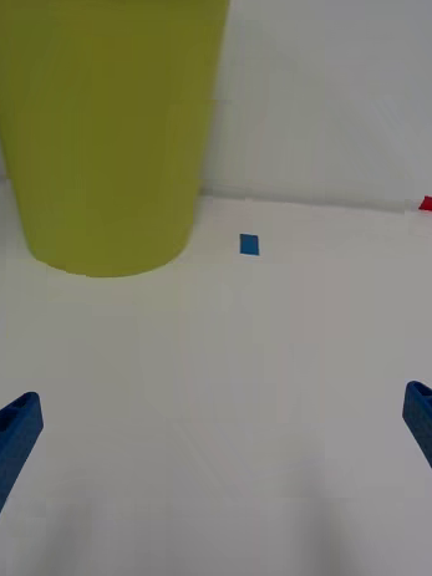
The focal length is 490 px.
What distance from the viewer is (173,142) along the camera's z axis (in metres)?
0.366

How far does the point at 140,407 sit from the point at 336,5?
1.322 feet

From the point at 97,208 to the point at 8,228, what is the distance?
0.145 meters

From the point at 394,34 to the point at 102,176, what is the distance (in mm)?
326

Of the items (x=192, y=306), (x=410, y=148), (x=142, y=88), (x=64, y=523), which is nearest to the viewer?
(x=64, y=523)

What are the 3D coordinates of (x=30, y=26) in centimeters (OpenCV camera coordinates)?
(-11.2, -15.8, 28.6)

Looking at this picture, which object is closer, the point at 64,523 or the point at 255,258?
the point at 64,523

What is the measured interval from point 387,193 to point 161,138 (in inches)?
12.99

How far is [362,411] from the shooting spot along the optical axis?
0.327 meters

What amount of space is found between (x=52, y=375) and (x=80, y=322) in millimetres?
54

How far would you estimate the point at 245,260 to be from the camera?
18.18 inches

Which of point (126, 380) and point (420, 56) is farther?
point (420, 56)

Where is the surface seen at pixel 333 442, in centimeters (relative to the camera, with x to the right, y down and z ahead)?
(7.2, 9.5, 30.5)

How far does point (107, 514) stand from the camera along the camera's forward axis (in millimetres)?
257

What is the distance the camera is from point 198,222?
1.686 feet

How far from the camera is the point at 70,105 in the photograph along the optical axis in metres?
0.320

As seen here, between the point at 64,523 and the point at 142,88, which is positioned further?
the point at 142,88

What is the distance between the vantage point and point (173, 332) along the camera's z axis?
1.222 feet

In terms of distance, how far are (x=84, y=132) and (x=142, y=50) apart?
70 millimetres

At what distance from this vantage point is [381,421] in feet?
1.056

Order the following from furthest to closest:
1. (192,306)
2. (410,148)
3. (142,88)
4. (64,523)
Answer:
1. (410,148)
2. (192,306)
3. (142,88)
4. (64,523)

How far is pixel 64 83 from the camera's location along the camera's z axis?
0.310 m

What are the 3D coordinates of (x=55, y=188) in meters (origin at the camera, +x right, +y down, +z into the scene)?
(-0.121, -0.076, 0.367)
